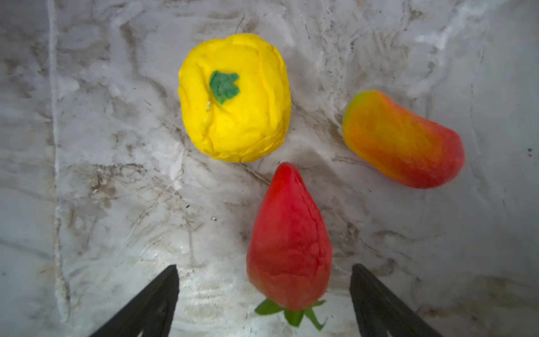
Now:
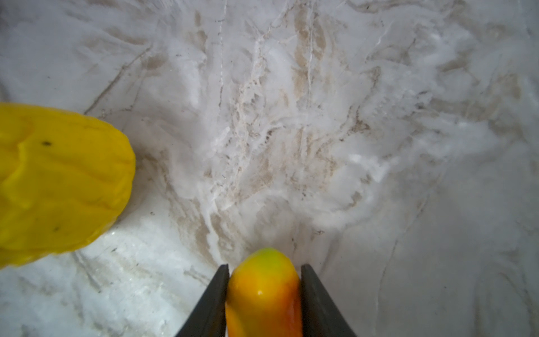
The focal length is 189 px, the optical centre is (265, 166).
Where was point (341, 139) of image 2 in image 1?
[405, 29]
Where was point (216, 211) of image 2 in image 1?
[336, 111]
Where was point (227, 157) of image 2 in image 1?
[329, 72]
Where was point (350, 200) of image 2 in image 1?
[428, 69]
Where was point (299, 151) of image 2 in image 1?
[378, 49]
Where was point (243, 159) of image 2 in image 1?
[341, 69]
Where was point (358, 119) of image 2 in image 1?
[411, 10]
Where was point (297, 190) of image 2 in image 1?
[387, 76]
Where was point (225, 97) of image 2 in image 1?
[311, 31]
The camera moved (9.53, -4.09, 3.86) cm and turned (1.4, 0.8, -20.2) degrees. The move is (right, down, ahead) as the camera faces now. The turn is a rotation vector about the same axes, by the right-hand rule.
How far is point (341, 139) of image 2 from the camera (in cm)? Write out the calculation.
Match in image 1: (405, 29)
Lens distortion: small, but non-square pixels can throw off triangulation
Estimated depth ≈ 12.4 cm
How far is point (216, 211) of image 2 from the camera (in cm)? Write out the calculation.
Match in image 1: (336, 111)
Lens distortion: small
Corrected for the turn = (336, 111) rotated by (-1.4, -0.8, 20.2) degrees = (346, 143)
Parallax in x = 346 − 216 = 130 px
Pixels from centre = 346 − 265 = 81 px
Depth = (focal length × move right − pixels from centre × move ahead) ÷ parallax = (189 × 9.53 − 81 × 3.86) ÷ 130 = (1801.17 − 312.66) ÷ 130 = 1488.51 ÷ 130 = 11.5 cm
